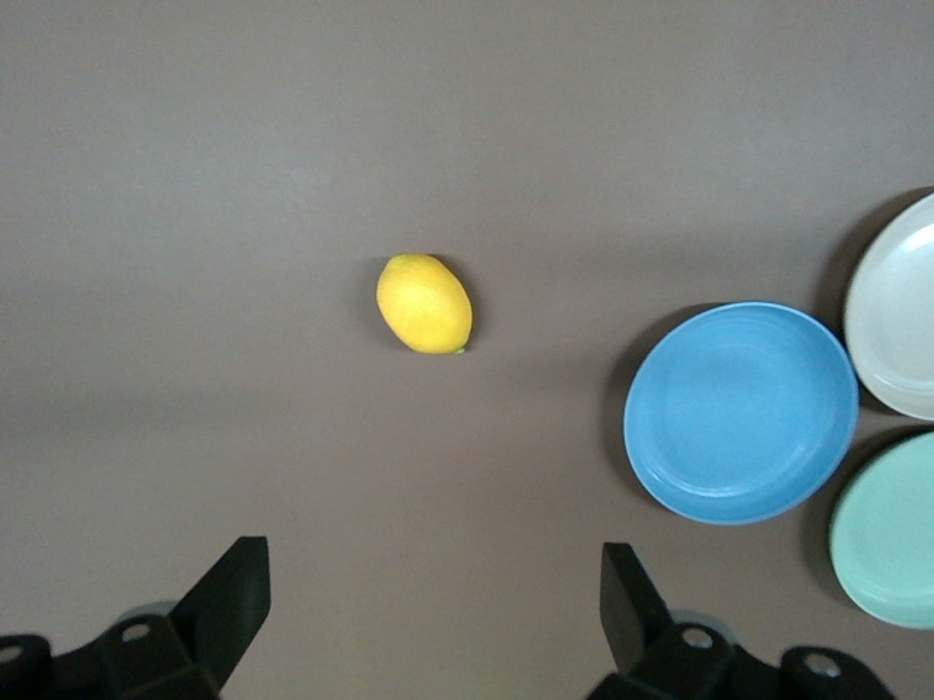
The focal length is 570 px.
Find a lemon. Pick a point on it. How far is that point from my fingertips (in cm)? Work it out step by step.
Where the fingertips would meet: pixel (436, 569), depth ≈ 16.4 cm
Lemon: pixel (423, 302), depth ≈ 41.2 cm
Forward = object depth - fingertip depth = 41.2 - 16.4 = 24.8 cm
Right of the fingertips ≈ -2.4 cm
Down from the fingertips ≈ -10.1 cm
Distance = √(forward² + right² + down²) = √(24.8² + (-2.4)² + (-10.1)²) = 26.9 cm
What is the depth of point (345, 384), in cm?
48.7
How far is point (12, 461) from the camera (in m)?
0.500
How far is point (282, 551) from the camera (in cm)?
52.3
